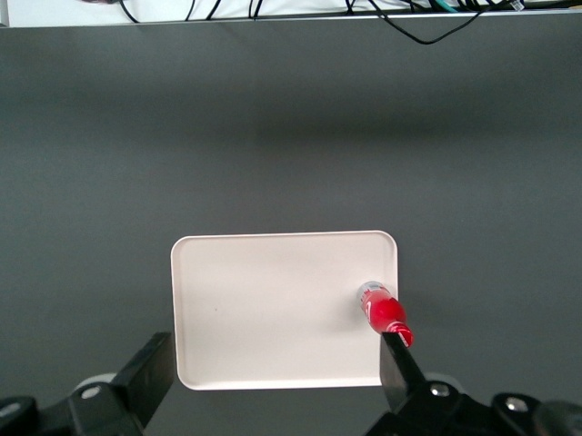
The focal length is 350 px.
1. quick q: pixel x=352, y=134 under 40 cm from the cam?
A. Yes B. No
B.
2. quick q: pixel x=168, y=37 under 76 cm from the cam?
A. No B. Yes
B.
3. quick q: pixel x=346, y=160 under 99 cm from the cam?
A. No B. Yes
B.
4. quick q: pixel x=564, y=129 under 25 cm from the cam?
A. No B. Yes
A.
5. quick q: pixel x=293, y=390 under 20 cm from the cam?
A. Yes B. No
B.
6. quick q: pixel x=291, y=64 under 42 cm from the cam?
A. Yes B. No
B.
